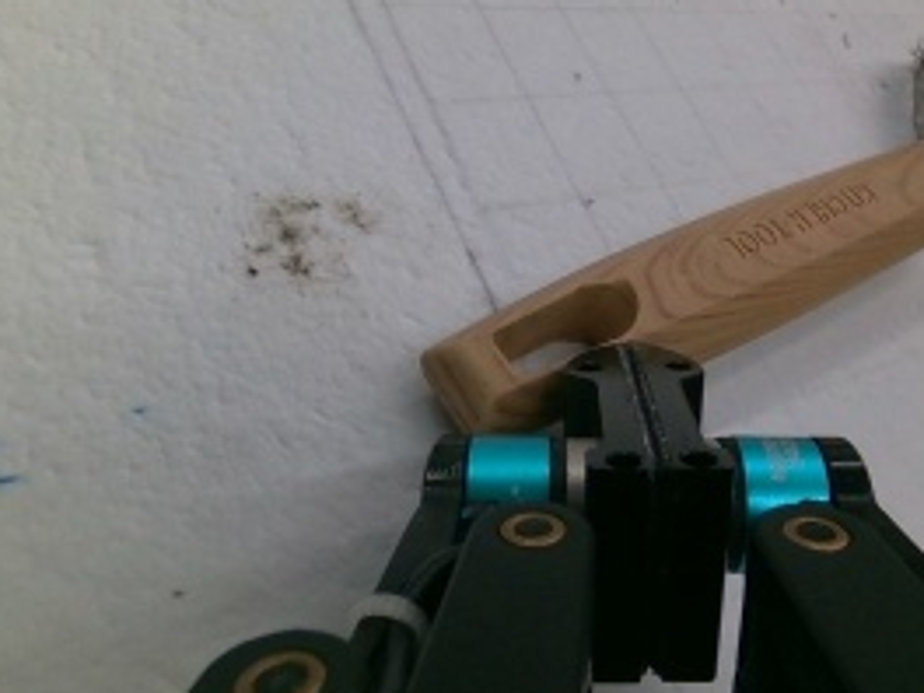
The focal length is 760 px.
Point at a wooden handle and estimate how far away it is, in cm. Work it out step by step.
Pixel: (726, 278)
Endpoints: (679, 227), (731, 349)
Apparent size = √((731 − 679)² + (349 − 227)²) = 133 px
Actual size ≈ 1.9 cm
Distance = focal length × actual size ÷ apparent size = 760 × 1.9 ÷ 133 = 10.9 cm
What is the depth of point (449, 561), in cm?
6.9
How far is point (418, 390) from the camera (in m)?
0.107
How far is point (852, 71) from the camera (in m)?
0.198
